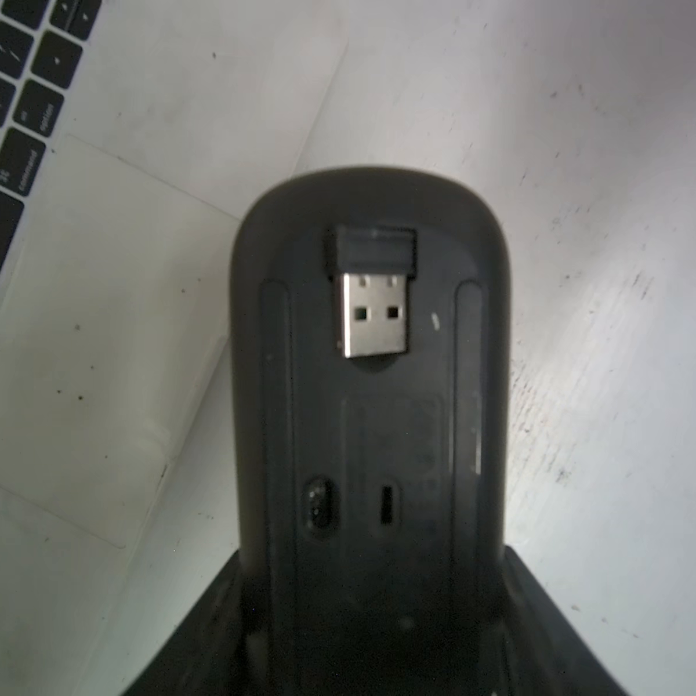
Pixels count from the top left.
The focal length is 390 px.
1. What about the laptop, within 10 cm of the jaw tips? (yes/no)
No
